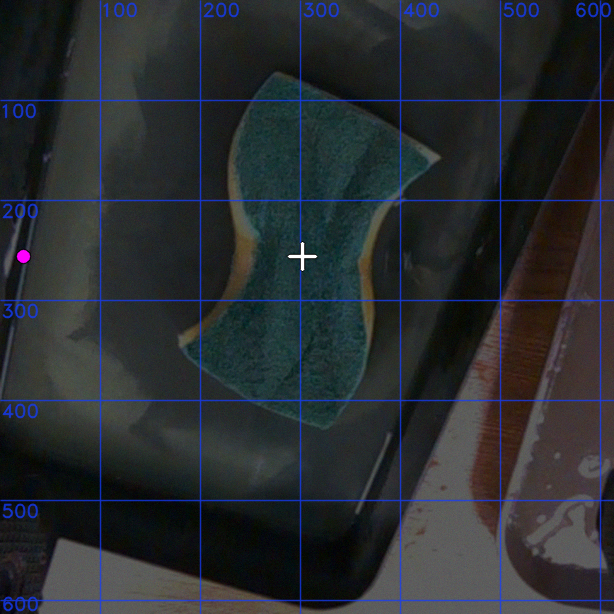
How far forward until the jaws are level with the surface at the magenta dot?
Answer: Approx. 14.5 cm.
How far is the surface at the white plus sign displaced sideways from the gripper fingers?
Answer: Approximately 1.0 cm to the left.
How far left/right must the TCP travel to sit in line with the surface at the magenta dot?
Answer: 12.8 cm to the left, approximately.
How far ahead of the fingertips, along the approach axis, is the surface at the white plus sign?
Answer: Approximately 12.2 cm.
